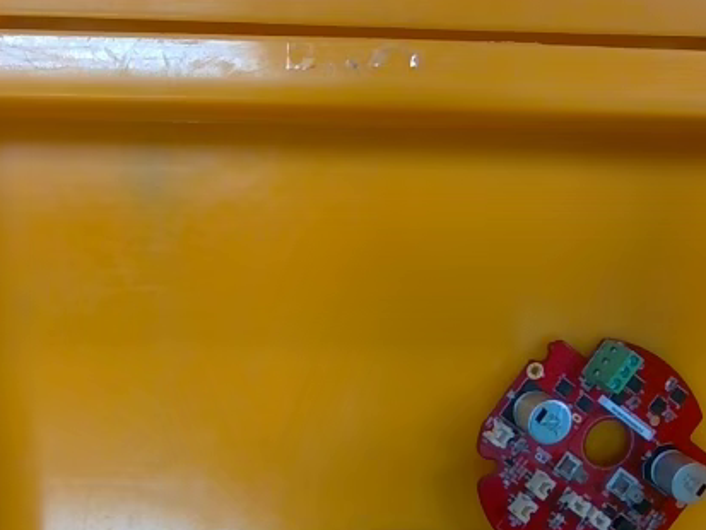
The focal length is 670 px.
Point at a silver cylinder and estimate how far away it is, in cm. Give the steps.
Location: (546, 421)
Endpoints: (520, 396), (565, 436)
Apparent span = √((565 - 520)² + (436 - 396)²) = 60 px
Real span ≈ 2.0 cm
Depth = focal length · real span / apparent span = 670 · 2.0 / 60 = 22.3 cm
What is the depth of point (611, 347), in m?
0.24
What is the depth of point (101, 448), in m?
0.25
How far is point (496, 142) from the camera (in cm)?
22.6
